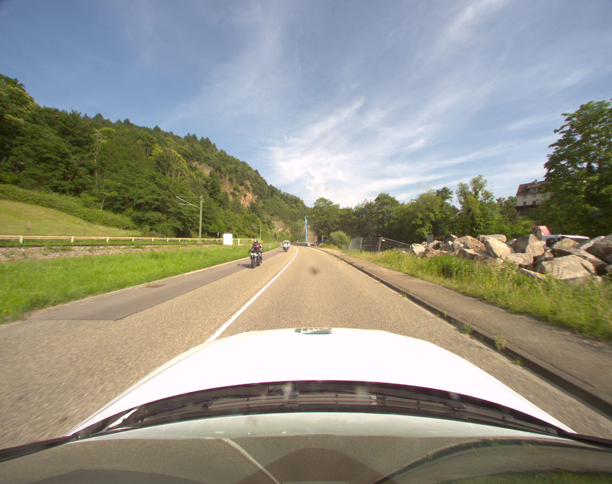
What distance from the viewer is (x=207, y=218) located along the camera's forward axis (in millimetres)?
64287

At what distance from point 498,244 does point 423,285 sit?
552cm

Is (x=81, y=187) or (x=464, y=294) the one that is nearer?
(x=464, y=294)

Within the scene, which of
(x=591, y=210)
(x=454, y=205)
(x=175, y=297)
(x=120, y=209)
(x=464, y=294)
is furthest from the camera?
(x=120, y=209)

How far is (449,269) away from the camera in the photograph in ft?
29.6

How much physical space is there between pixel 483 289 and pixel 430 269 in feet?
12.4

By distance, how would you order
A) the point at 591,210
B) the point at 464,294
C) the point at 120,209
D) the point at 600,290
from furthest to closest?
1. the point at 120,209
2. the point at 591,210
3. the point at 464,294
4. the point at 600,290

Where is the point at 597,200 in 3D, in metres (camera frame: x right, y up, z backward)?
(24.94, 3.48, -19.90)

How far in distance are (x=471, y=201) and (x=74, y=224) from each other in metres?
59.6

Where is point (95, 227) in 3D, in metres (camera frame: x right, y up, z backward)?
(-35.30, 2.06, -37.54)

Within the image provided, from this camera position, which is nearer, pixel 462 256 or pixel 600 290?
pixel 600 290

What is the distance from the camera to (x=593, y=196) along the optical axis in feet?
66.4

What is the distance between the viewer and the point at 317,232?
79098 mm

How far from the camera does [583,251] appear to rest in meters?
7.24

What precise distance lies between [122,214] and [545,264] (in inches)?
2487

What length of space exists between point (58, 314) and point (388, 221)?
4949cm

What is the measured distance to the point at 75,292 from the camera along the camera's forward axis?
245 inches

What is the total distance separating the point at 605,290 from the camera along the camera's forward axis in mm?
4605

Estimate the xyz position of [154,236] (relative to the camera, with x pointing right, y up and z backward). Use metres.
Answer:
(-28.41, 0.75, -41.76)

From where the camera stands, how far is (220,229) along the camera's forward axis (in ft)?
227

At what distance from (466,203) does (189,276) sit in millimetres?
35943

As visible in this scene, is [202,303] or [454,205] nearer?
[202,303]

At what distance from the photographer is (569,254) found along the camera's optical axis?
7061mm
